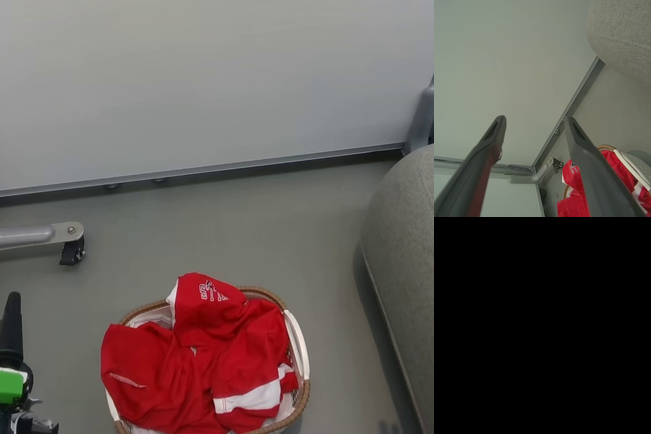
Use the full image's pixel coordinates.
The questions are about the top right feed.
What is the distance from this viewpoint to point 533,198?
77.3 cm

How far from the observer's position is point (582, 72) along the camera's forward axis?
2.267 feet

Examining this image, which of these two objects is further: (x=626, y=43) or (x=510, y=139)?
(x=510, y=139)

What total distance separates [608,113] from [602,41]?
40.4cm

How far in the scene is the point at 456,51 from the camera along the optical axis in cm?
51.5

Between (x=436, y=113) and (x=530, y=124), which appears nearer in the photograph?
(x=436, y=113)

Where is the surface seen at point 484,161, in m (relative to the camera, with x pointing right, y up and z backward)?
(-0.030, -0.027, -0.073)

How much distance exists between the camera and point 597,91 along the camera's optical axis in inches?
28.07

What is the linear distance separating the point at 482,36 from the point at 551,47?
0.885 ft

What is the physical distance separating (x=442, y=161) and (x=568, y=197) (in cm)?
65.5

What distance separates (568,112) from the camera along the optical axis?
0.881 m

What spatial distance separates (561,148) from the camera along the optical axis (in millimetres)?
854

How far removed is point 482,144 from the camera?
0.260 feet

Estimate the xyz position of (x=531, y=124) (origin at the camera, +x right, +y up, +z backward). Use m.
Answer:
(-0.060, -0.083, -0.780)

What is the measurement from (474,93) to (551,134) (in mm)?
477

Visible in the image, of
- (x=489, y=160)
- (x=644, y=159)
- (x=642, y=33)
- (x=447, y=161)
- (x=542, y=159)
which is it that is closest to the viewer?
(x=489, y=160)

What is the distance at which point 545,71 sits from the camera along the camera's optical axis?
646 millimetres

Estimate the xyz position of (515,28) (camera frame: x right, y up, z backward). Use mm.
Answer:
(-97, 292, -531)

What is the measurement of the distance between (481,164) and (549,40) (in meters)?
0.592

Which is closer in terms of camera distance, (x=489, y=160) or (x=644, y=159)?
(x=489, y=160)

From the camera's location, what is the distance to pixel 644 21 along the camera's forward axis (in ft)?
0.617

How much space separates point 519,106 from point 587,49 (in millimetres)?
392

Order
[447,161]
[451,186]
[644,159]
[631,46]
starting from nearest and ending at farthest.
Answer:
1. [451,186]
2. [631,46]
3. [644,159]
4. [447,161]
